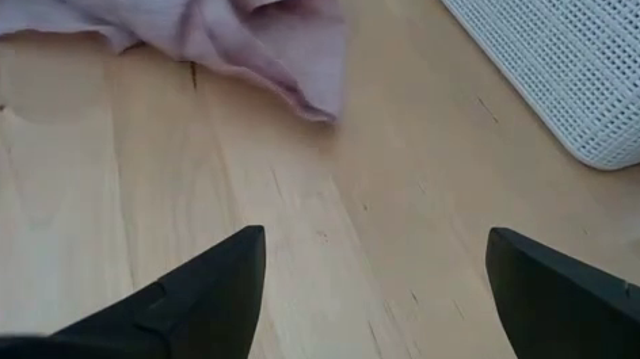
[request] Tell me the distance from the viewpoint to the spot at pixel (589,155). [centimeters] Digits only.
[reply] 24.2
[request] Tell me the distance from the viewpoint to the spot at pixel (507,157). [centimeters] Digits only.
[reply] 24.6
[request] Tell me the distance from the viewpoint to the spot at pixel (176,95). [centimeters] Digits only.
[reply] 23.2
